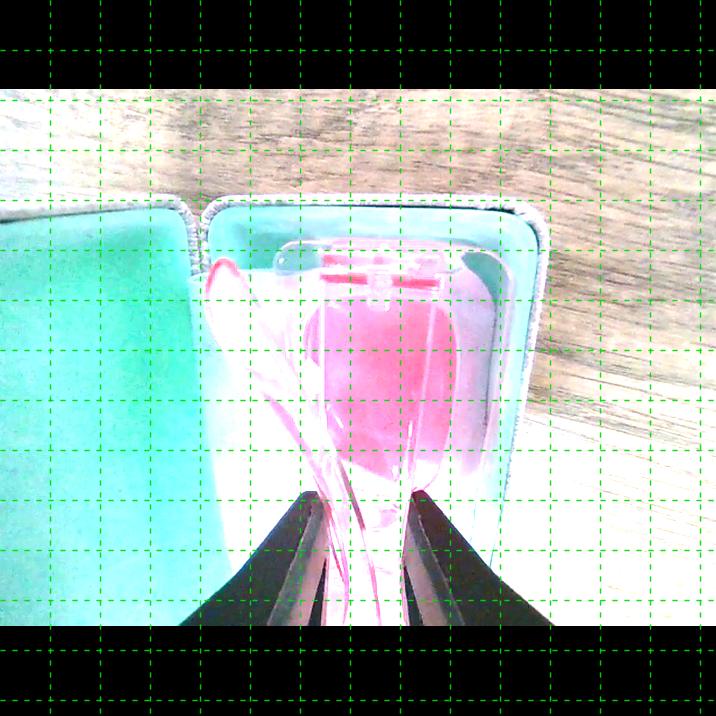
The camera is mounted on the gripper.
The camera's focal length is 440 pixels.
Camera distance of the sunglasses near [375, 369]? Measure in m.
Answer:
Maybe 0.091 m.
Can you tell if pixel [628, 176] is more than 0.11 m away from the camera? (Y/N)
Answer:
N
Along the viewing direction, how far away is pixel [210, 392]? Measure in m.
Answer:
The depth is 0.099 m.
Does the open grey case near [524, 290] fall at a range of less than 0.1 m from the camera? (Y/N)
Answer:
Y
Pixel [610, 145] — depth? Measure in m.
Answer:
Looks like 0.078 m.
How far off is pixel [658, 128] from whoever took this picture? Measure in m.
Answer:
Roughly 0.076 m.
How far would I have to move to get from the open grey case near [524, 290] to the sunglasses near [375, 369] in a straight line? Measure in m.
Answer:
About 0.033 m, straight-line.
